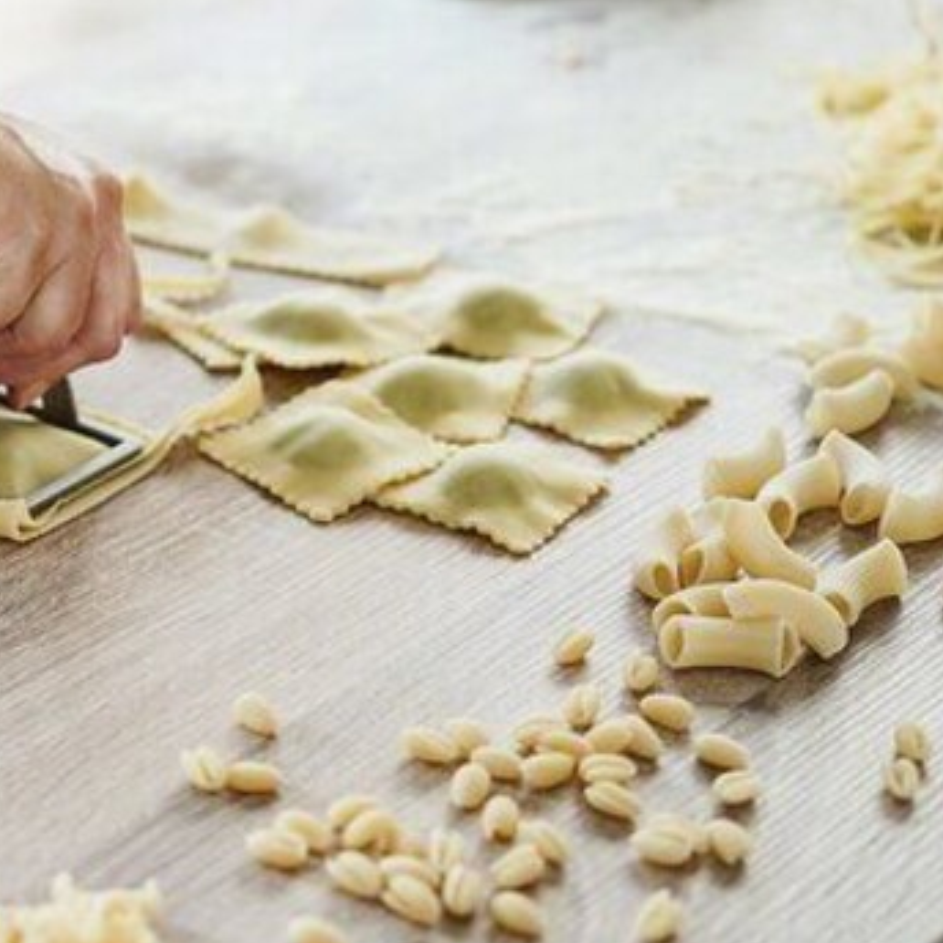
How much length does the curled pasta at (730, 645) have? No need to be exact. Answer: 4 centimetres
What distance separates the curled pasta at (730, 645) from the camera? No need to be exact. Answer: 111 centimetres
